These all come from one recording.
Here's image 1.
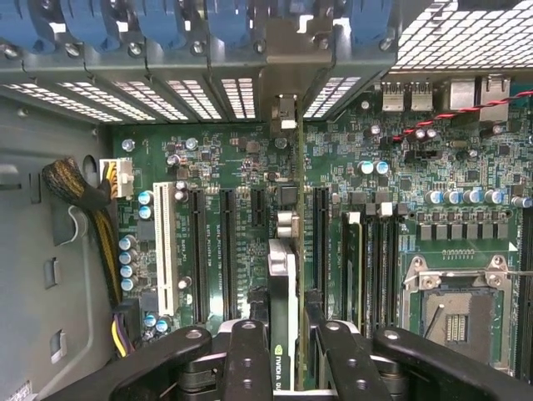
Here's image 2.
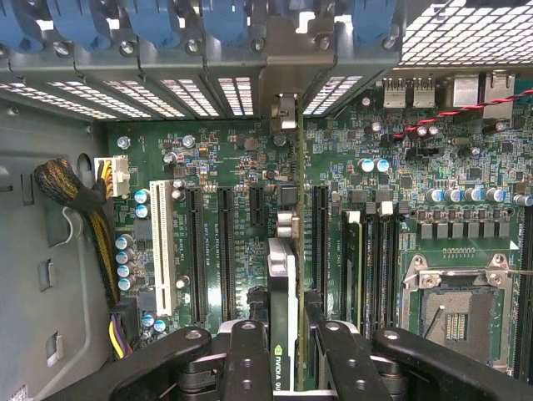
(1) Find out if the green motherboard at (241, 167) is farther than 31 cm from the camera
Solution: No
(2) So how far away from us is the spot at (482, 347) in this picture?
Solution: 22.8 cm or so.
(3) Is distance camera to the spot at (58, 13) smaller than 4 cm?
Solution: No
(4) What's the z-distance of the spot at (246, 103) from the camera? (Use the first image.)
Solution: It's about 16.3 cm away.
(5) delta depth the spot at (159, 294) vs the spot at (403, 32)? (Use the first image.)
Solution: by 7.9 cm
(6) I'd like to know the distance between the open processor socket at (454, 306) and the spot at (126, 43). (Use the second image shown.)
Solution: I'd say 24.4 cm.
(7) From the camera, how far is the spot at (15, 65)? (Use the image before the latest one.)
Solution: Looks like 10.6 cm.
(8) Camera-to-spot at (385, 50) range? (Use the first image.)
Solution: Maybe 10.7 cm.
